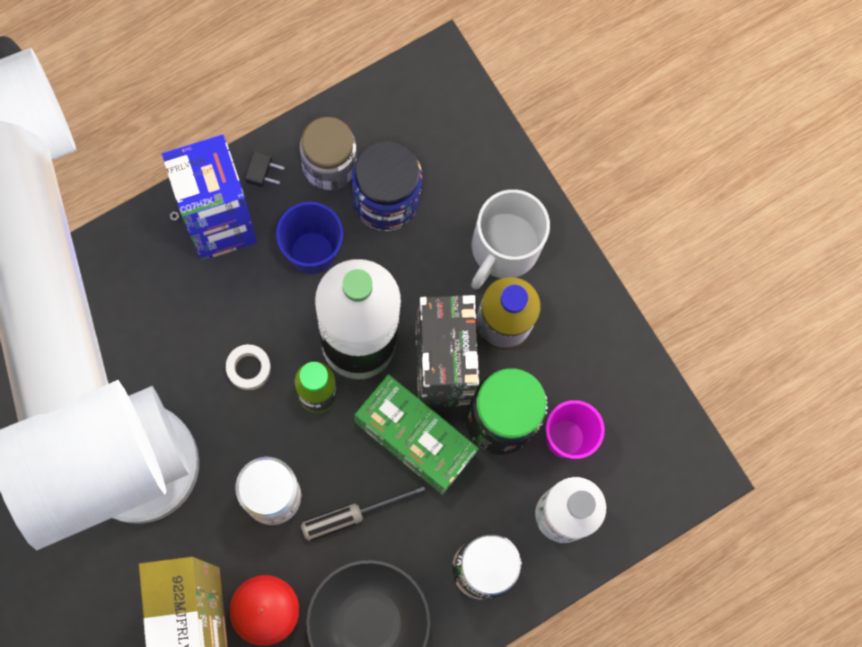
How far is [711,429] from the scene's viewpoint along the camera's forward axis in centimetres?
175.9

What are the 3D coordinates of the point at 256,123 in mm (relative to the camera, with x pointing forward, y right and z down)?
(2706, -320, -366)

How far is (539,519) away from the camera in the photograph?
1.700 m

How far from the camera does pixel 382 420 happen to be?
5.493 ft

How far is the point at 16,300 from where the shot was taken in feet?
4.143

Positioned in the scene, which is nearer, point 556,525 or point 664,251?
point 556,525

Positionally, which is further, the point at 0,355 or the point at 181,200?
the point at 0,355

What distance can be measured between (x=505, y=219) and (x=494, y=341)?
160 mm

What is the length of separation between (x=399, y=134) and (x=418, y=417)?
0.366m

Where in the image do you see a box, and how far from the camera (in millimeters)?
(415, 434), 1673 millimeters

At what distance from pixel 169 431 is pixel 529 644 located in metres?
1.160

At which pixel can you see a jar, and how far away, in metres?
[505, 411], 1.602 metres

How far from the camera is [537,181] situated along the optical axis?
1810mm

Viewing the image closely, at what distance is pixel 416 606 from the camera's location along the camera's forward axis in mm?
1678

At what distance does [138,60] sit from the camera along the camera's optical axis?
2.720m

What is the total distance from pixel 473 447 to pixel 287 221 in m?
0.339

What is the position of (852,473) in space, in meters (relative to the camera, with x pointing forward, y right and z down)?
(2.626, 0.749, 0.266)

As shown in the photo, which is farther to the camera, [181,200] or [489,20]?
[489,20]

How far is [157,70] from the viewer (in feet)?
8.917
